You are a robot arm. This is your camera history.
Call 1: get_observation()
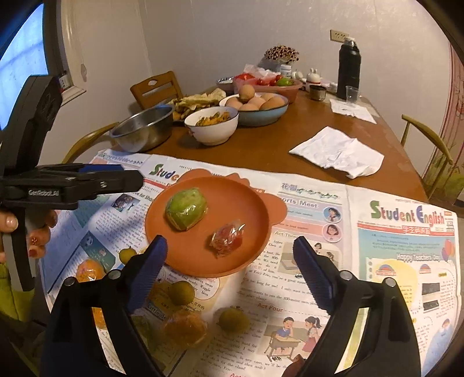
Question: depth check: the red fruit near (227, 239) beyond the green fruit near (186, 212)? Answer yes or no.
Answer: No.

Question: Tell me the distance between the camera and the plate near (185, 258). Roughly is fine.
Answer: Roughly 18 cm.

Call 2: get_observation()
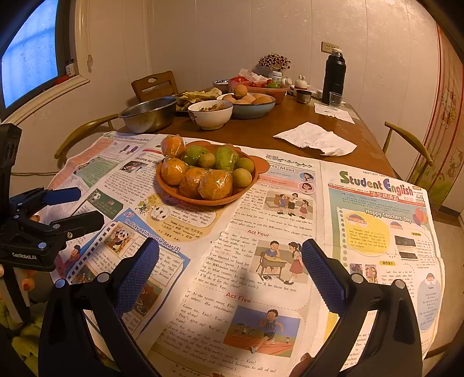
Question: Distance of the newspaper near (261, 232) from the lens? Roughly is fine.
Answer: Roughly 20 cm.

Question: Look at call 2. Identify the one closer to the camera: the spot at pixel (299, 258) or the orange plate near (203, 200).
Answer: The spot at pixel (299, 258).

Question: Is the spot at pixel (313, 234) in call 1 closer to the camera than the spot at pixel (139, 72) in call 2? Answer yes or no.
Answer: Yes.

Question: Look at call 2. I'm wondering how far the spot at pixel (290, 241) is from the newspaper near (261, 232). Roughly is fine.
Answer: Roughly 4 cm.

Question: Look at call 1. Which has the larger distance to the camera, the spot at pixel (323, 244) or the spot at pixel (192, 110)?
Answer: The spot at pixel (192, 110).

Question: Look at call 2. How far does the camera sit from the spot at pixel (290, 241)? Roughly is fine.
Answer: Roughly 19 cm.

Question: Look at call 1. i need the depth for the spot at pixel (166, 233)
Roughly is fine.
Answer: Roughly 21 cm.

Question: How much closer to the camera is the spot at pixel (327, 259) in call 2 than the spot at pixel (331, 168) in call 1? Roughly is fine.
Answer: 19 cm.

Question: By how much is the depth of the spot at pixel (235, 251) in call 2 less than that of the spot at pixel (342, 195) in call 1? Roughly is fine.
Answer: 4 cm.

